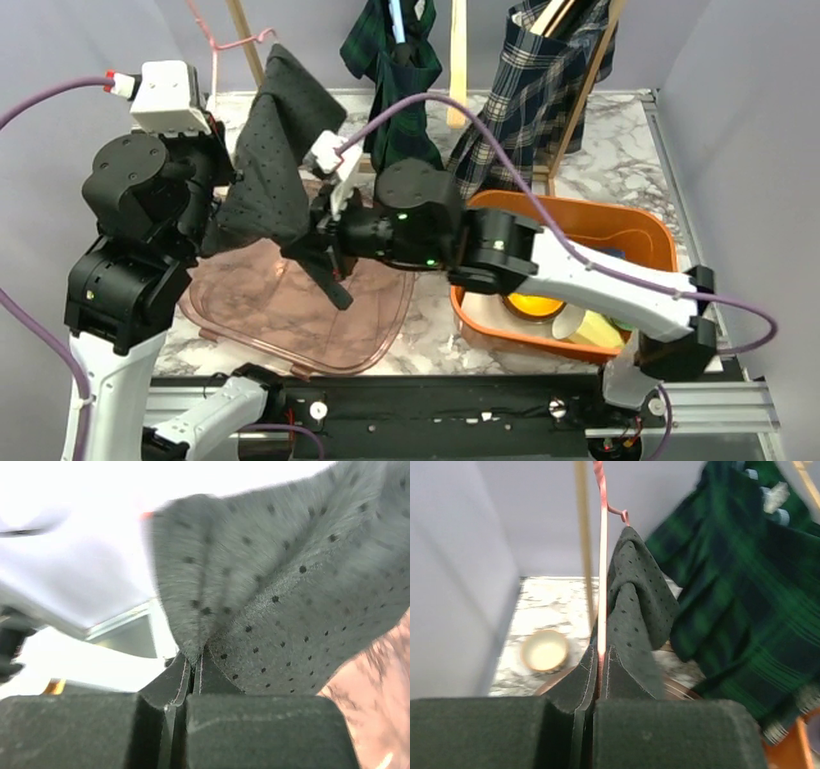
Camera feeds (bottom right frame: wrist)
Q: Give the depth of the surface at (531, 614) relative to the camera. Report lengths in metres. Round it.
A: The camera sees the surface at (531, 614) at a depth of 0.74 m.
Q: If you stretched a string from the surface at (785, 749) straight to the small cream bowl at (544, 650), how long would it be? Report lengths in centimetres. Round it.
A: The segment joining the surface at (785, 749) and the small cream bowl at (544, 650) has a length of 54 cm.
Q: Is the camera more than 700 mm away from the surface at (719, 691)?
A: No.
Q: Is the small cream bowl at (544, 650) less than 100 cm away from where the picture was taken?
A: Yes.
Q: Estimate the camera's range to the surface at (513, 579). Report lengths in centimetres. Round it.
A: In camera coordinates, the surface at (513, 579) has a depth of 79 cm.
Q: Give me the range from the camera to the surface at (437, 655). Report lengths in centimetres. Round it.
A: Relative to the camera, the surface at (437, 655) sits at a depth of 45 cm.
